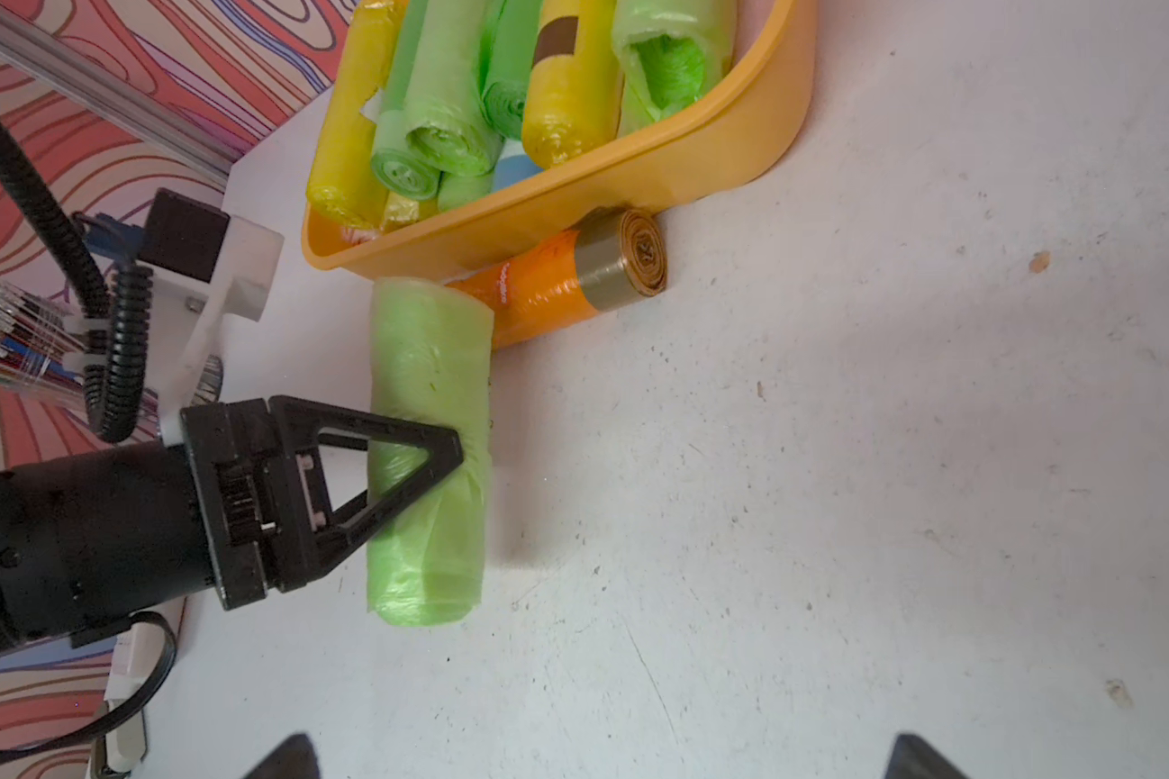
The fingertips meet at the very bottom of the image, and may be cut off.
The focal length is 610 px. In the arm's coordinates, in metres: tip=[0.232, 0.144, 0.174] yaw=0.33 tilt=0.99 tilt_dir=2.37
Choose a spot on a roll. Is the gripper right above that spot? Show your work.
Roll: pixel (430, 554)
Where the gripper would land: (859, 724)
Error right in the picture ≈ -0.157 m
Error up in the picture ≈ 0.062 m
Picture right, in the arm's axes = (cos(yaw), sin(yaw)) = (cos(0.33), sin(0.33)) = (0.946, 0.324)
Picture up, in the arm's axes = (-sin(yaw), cos(yaw)) = (-0.324, 0.946)
Move = error right × picture right + error up × picture up = -0.157 × (0.946, 0.324) + 0.062 × (-0.324, 0.946) = (-0.169, 0.008) m
Target = tip + move = (0.232, 0.144) + (-0.169, 0.008) = (0.063, 0.152) m
Length of the move = √((-0.169)² + 0.008²) = 0.169 m
Lined up (within 0.02 m)? 0.169 ≥ 0.02, so no
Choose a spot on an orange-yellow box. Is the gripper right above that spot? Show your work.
Orange-yellow box: pixel (702, 137)
Where the gripper would land: (859, 724)
Error right in the picture ≈ -0.018 m
Error up in the picture ≈ 0.214 m
Picture right, in the arm's axes = (cos(yaw), sin(yaw)) = (cos(0.33), sin(0.33)) = (0.946, 0.324)
Picture up, in the arm's axes = (-sin(yaw), cos(yaw)) = (-0.324, 0.946)
Move = error right × picture right + error up × picture up = -0.018 × (0.946, 0.324) + 0.214 × (-0.324, 0.946) = (-0.086, 0.197) m
Target = tip + move = (0.232, 0.144) + (-0.086, 0.197) = (0.146, 0.341) m
Length of the move = √((-0.086)² + 0.197²) = 0.215 m
Lined up (within 0.02 m)? 0.215 ≥ 0.02, so no
